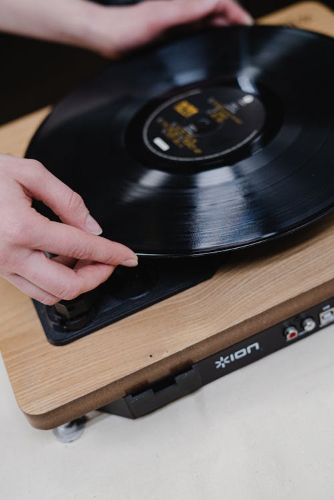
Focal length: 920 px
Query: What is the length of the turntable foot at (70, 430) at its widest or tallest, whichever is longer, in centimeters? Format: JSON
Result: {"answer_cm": 2.5}
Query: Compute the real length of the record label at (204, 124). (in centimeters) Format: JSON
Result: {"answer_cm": 9.9}
